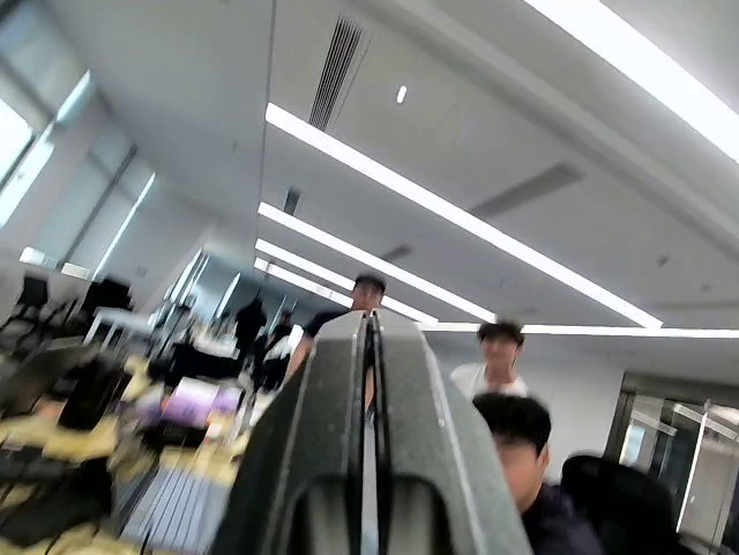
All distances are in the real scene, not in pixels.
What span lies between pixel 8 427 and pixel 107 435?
219 millimetres

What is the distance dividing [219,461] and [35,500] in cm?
51.6

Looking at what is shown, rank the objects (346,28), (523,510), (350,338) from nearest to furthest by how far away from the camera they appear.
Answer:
(350,338) → (523,510) → (346,28)

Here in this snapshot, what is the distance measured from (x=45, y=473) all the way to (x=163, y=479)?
23.2 cm

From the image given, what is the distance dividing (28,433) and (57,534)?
0.42m

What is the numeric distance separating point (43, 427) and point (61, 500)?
390 mm

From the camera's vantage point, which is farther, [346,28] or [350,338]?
[346,28]

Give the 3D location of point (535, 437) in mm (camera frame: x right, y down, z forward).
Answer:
(363, 302, 766)

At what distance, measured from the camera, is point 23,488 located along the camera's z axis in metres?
0.58

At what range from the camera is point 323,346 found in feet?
0.24

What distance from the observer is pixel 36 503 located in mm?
555

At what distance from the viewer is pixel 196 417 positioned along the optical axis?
1.08m

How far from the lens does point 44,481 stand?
0.62 meters

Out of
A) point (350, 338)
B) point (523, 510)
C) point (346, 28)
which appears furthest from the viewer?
point (346, 28)

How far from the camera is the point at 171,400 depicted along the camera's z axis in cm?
104.7

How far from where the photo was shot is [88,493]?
0.64 meters

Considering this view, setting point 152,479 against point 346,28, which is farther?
point 346,28

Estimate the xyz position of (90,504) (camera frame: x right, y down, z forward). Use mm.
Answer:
(-493, 365, 617)

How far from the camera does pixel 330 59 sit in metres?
2.02

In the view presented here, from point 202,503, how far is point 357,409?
2.979 ft

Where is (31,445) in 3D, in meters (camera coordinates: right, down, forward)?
(-0.718, 0.313, 0.736)

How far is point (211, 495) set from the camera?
2.706 feet

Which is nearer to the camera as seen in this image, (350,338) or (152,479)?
(350,338)
